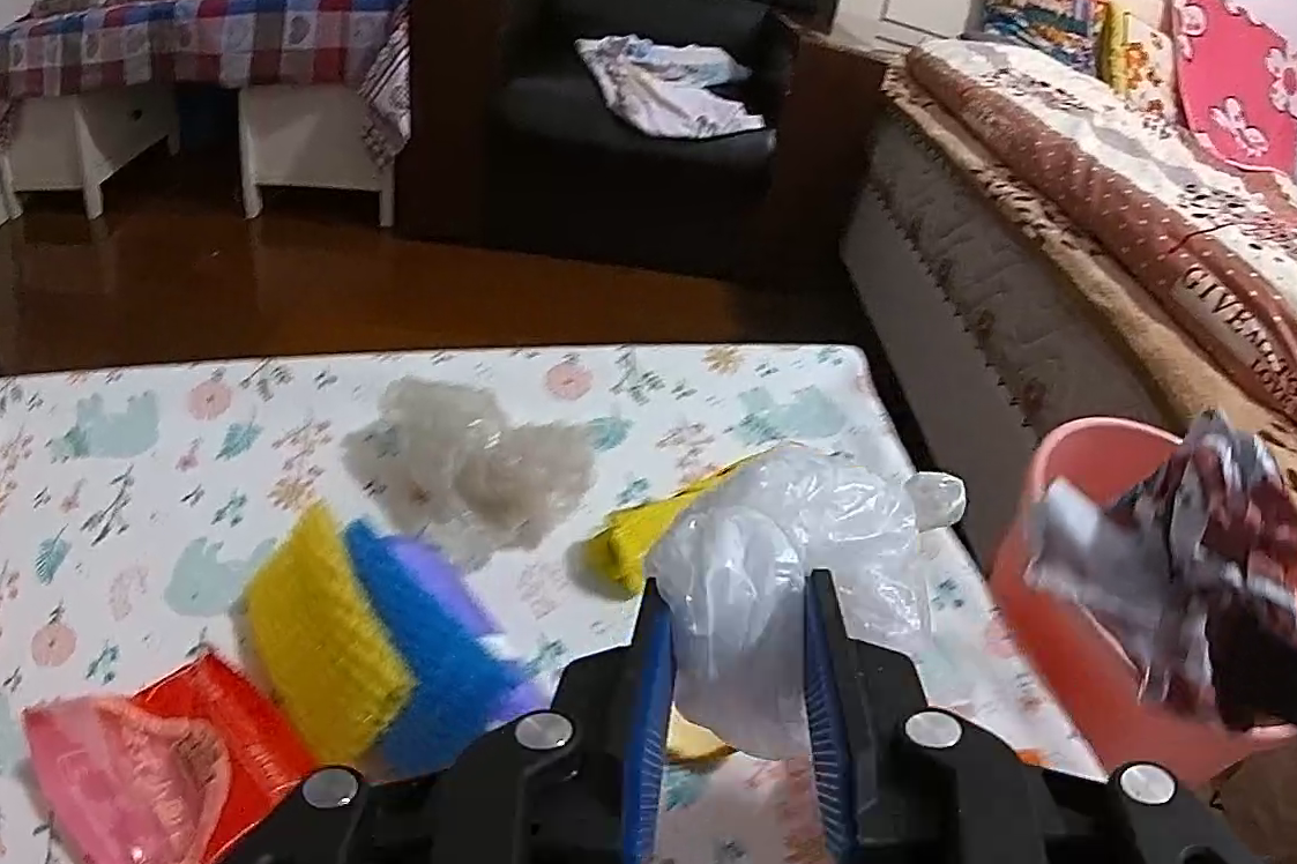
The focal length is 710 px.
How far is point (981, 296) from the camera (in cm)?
92.5
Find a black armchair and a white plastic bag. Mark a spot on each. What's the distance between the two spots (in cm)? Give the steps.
Black armchair: at (519, 161), depth ≈ 124.9 cm
White plastic bag: at (731, 567), depth ≈ 11.2 cm
Offset in the image plane ≈ 65.4 cm
Depth offset = 124.9 - 11.2 = 113.7 cm
Straight-line distance = √(offset in the image plane² + depth offset²) = √(65.4² + 113.7²) = 131.2 cm
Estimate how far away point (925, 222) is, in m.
1.098
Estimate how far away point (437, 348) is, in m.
1.119
